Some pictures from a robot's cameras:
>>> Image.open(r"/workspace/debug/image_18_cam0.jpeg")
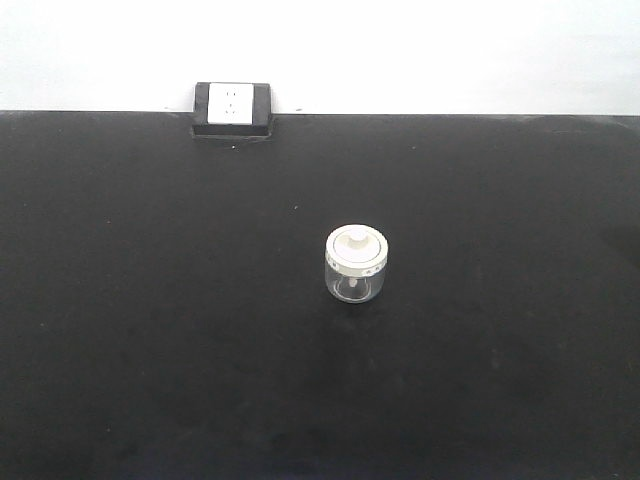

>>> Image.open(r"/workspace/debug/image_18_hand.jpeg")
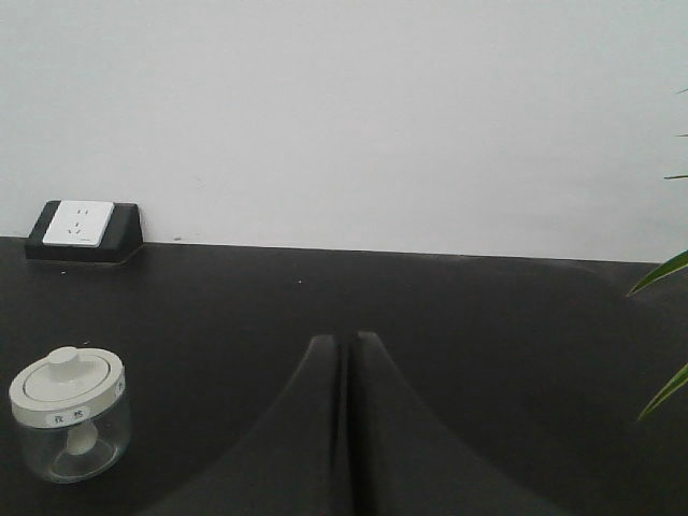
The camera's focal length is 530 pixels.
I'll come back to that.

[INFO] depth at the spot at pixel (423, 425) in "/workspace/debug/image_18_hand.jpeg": 8.3 cm
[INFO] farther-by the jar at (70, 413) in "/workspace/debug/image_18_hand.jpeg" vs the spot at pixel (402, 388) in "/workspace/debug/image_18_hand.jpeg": 29.3 cm
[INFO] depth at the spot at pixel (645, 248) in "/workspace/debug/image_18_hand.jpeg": 87.9 cm
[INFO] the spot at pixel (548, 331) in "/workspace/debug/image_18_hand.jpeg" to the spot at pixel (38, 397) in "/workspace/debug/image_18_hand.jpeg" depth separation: 26.8 cm
